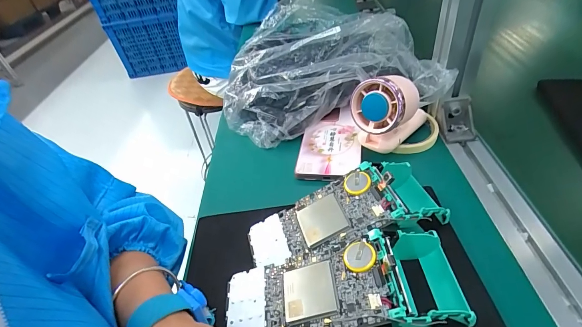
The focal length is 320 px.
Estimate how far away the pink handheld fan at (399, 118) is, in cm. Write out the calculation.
Edges: (352, 117), (434, 118)
Real span ≈ 9.3 cm
Apparent span = √((434 - 352)² + (118 - 117)²) = 82 px
Distance = focal length · real span / apparent span = 320 · 9.3 / 82 = 36.3 cm
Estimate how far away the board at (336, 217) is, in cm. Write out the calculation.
Edges: (253, 258), (449, 209)
Real span ≈ 18.3 cm
Apparent span = √((449 - 253)² + (258 - 209)²) = 202 px
Distance = focal length · real span / apparent span = 320 · 18.3 / 202 = 29.0 cm
